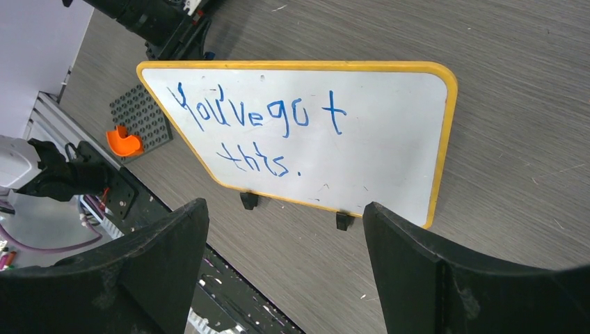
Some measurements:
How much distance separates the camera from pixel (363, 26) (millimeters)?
around 392 millimeters
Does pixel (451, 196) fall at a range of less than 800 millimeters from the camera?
yes
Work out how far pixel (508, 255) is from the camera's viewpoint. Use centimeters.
around 32.1 centimeters
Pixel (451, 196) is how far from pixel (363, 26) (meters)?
around 0.241 meters
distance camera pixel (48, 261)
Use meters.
around 0.679 meters
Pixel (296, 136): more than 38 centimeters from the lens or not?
no
